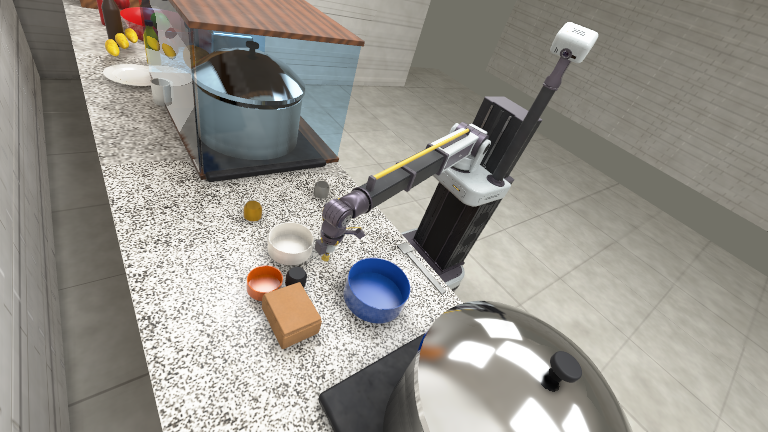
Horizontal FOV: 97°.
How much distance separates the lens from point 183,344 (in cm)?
75.3

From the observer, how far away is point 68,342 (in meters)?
1.486

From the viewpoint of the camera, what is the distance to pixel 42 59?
2.842 metres

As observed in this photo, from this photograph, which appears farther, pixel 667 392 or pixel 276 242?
pixel 667 392

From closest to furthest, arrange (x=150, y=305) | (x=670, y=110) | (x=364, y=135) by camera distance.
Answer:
(x=150, y=305), (x=364, y=135), (x=670, y=110)

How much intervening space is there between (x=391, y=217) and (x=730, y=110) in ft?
18.473

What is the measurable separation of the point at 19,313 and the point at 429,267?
132.5cm

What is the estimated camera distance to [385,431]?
26.91 inches

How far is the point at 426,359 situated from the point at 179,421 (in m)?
0.490

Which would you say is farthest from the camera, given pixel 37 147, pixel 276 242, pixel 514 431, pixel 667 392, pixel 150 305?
pixel 667 392

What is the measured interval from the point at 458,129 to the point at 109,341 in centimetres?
183.9

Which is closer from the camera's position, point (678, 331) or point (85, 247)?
point (85, 247)

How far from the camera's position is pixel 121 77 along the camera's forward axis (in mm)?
1521

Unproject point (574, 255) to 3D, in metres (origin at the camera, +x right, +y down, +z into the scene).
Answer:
(1.724, 0.358, 3.077)

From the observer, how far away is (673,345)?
253.0 centimetres

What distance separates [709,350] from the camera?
102.27 inches

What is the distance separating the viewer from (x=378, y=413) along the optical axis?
2.382 ft

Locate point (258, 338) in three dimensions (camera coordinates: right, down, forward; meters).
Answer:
(-0.298, 0.291, 0.808)

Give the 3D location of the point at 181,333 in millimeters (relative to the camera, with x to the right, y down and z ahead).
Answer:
(-458, 266, 769)

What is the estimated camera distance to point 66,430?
1232 millimetres

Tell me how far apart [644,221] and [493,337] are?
4506 millimetres

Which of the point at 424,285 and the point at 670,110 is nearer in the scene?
the point at 424,285

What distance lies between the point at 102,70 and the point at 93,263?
977mm
